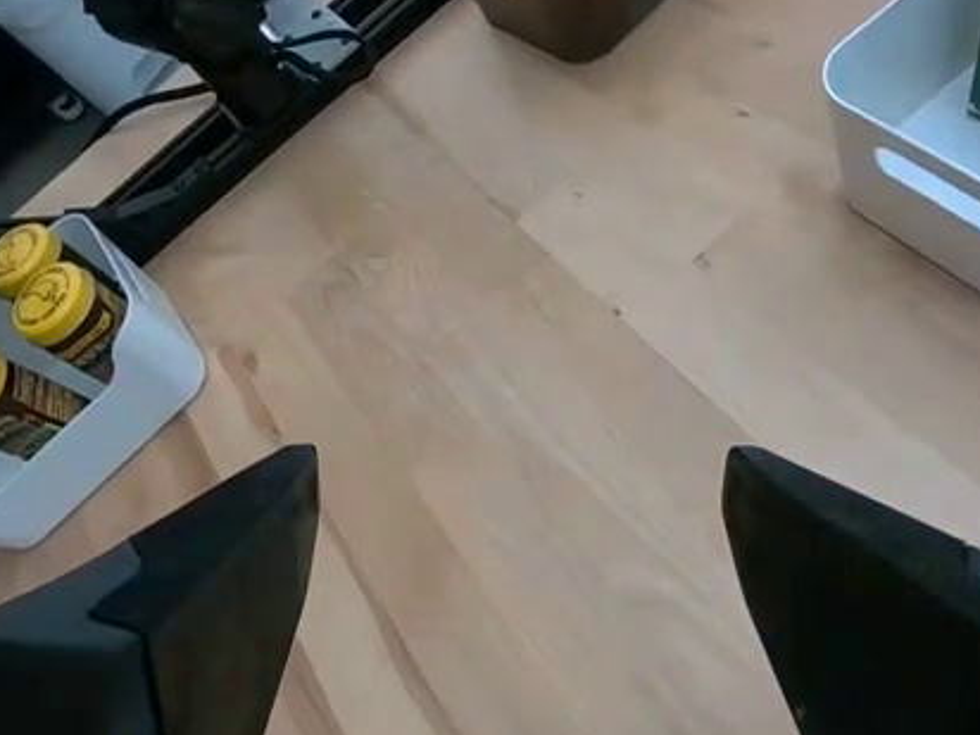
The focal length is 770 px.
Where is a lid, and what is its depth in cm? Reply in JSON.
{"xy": [55, 300], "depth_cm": 43.5}
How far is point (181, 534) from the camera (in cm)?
7.5
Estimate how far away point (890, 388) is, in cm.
33.6
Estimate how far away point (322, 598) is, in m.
0.401
